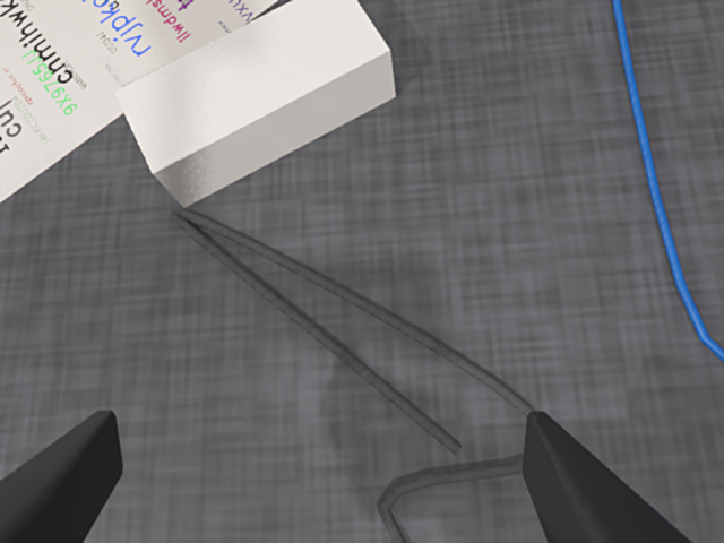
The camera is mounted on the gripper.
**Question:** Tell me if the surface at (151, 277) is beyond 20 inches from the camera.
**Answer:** nope

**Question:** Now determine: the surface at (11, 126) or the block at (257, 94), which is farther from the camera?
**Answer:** the surface at (11, 126)

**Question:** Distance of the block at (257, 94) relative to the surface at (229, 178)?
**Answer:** ~1.4 inches

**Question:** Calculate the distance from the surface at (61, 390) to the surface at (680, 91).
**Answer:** ~10.1 inches

